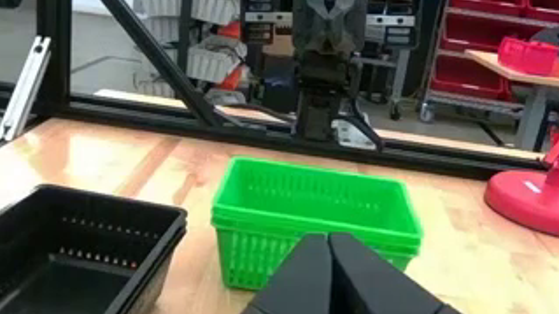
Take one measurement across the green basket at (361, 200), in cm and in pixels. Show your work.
Physical size ≈ 15.2 cm
Edge pixels: (212, 223), (419, 223)
Size in the image = 419 − 212 = 207 px
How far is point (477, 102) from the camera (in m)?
3.78
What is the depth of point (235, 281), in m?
0.43
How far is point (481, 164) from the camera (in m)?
0.75
